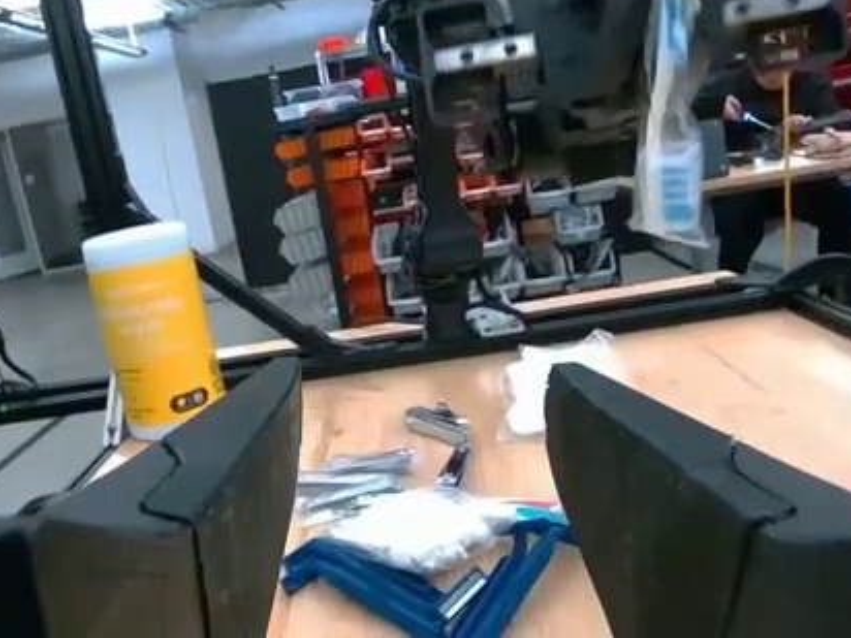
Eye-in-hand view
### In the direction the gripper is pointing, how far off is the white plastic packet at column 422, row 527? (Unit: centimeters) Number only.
23.6

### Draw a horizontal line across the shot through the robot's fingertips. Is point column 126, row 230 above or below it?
above

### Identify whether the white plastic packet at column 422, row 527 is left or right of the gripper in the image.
right

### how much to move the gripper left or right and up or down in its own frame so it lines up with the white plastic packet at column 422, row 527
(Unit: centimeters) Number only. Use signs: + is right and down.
[3.1, 24.1]

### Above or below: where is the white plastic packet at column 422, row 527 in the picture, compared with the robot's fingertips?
below

